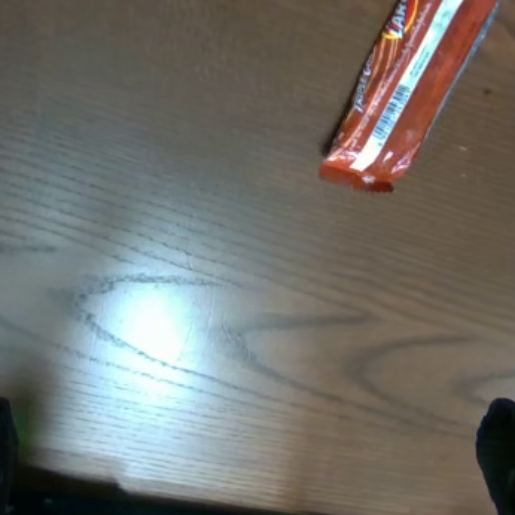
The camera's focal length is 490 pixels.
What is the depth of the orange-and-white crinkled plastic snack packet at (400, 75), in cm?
27.0
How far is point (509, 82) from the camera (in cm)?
29.1
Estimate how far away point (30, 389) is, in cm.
34.1
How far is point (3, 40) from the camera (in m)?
0.25
